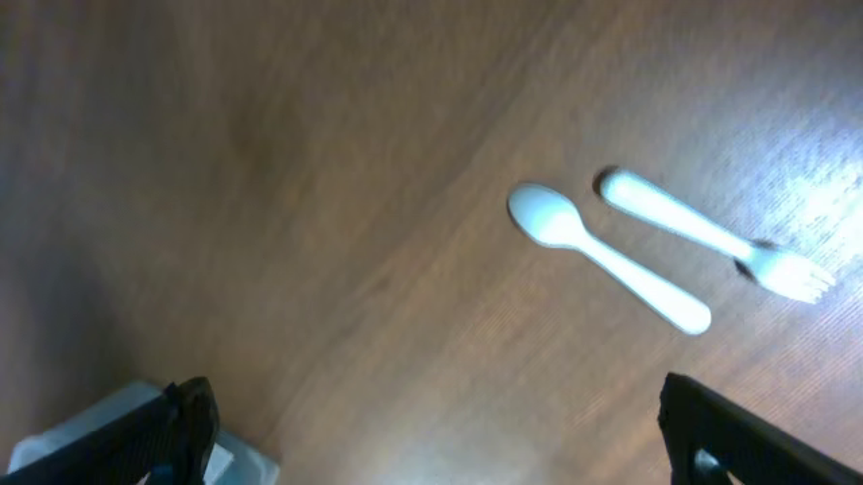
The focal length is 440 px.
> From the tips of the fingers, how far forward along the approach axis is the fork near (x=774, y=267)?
Looks like 169 millimeters.
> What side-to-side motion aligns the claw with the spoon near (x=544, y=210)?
75 millimeters to the right, more or less.
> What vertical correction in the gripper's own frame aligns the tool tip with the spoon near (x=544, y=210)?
Move the gripper 30 millimeters down.
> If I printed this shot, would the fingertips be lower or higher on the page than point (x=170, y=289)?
In the shot, the fingertips appear lower than point (x=170, y=289).
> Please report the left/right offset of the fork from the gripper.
Something like 216 millimeters to the right.
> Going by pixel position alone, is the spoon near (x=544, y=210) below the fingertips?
No.
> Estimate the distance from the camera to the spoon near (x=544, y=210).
Estimated at 286 millimeters.
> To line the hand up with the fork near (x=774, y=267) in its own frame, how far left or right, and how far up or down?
It's 216 millimeters to the right and 56 millimeters down in the gripper's frame.
